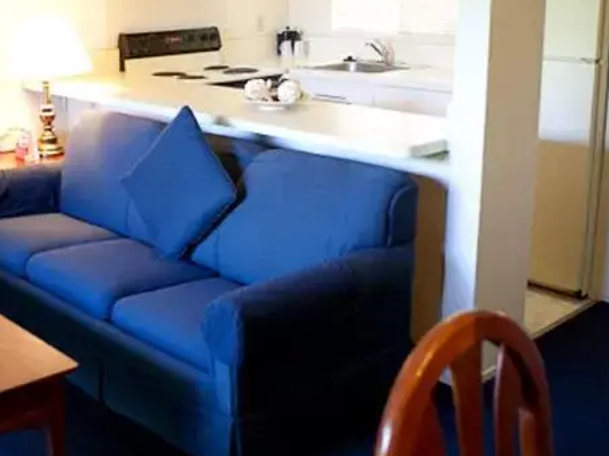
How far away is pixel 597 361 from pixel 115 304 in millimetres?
1849

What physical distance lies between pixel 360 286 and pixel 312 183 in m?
0.49

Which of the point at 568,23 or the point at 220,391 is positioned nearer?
the point at 220,391

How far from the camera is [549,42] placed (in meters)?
4.11

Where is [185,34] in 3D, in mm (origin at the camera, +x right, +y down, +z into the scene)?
(-705, -1149, 5530)

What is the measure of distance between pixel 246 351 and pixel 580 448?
1.17 m

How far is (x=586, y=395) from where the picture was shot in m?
3.35

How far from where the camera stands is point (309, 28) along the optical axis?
6.13m

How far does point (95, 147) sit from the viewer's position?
4060 mm

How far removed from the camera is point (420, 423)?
96 cm

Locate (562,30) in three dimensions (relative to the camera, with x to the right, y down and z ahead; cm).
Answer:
(111, -85, 404)

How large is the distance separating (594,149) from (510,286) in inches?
39.9

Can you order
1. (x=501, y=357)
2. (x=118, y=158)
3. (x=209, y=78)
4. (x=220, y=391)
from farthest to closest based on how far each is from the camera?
(x=209, y=78), (x=118, y=158), (x=220, y=391), (x=501, y=357)

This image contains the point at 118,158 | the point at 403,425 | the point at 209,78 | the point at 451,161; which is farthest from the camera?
the point at 209,78

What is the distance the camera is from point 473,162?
125 inches

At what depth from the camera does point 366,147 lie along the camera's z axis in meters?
3.22

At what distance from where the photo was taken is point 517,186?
11.0ft

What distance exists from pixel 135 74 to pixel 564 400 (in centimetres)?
295

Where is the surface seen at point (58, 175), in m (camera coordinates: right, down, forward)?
(-1.11, -0.24, 4.22)

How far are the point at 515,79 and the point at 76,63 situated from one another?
2255 millimetres

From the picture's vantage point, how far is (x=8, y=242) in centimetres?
367

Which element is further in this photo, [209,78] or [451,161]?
[209,78]

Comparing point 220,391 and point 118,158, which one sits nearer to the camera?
point 220,391
